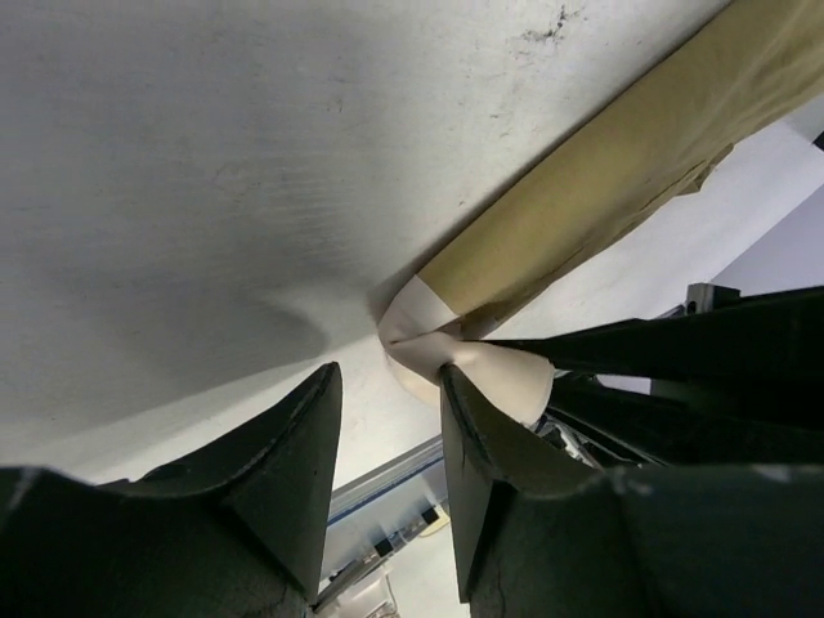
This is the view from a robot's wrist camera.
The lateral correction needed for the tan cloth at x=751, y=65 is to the right.
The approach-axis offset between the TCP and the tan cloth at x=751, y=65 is 6.5 cm.
